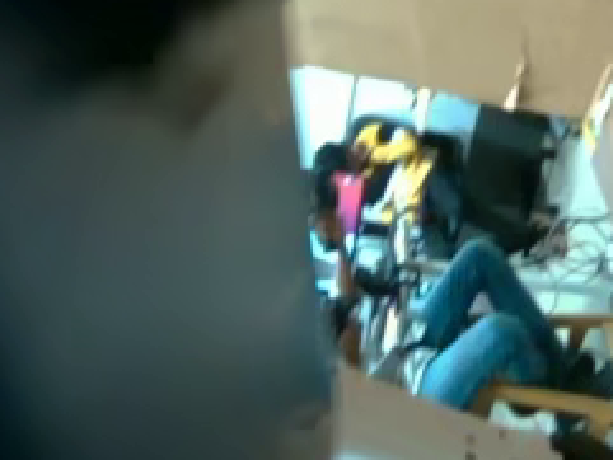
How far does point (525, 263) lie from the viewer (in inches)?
138.17

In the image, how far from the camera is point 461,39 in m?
0.90

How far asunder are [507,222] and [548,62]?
8.842 ft

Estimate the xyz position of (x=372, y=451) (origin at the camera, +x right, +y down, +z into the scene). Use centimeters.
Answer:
(3.4, 10.9, 41.3)

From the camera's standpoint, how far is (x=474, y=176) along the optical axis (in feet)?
11.54

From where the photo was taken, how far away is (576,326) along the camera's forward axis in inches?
92.58

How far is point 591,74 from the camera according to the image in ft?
2.97

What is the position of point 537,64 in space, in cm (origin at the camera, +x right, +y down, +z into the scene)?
(26.3, -18.7, 90.6)

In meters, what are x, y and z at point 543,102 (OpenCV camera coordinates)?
(0.275, -0.147, 0.928)

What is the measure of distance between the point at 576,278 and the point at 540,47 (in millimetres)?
2495

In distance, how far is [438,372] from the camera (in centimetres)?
199.7

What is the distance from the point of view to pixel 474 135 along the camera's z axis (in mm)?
3489

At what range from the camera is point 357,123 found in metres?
3.66

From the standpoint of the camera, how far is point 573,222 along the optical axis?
3399 millimetres
